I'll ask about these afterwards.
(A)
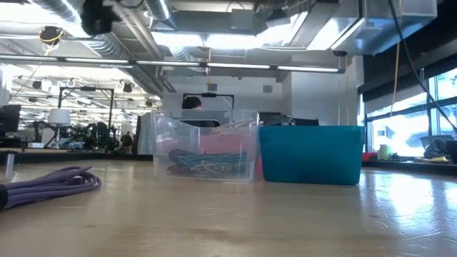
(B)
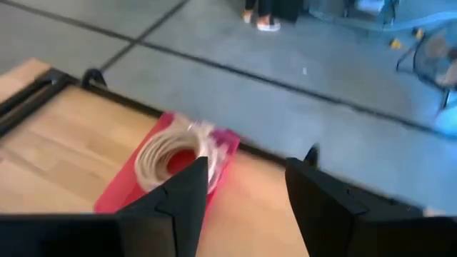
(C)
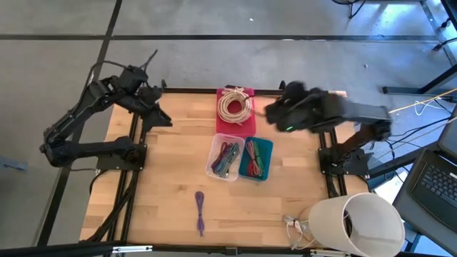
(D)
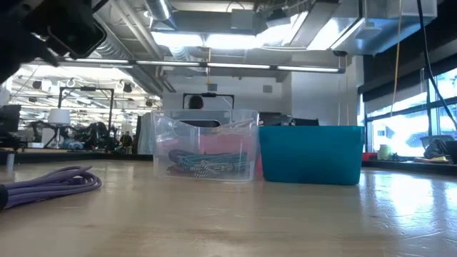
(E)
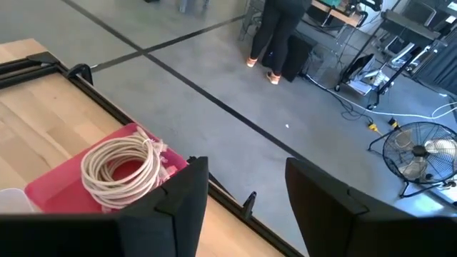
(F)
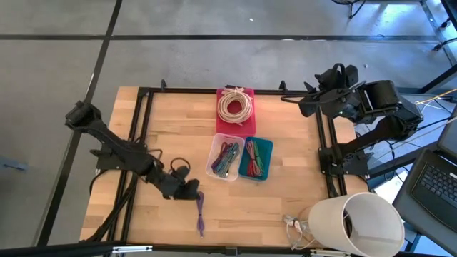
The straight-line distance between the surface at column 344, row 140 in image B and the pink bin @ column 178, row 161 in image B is 5.0 feet.
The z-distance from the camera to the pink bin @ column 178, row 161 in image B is 1.7 feet.
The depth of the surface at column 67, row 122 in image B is 1.9 feet.
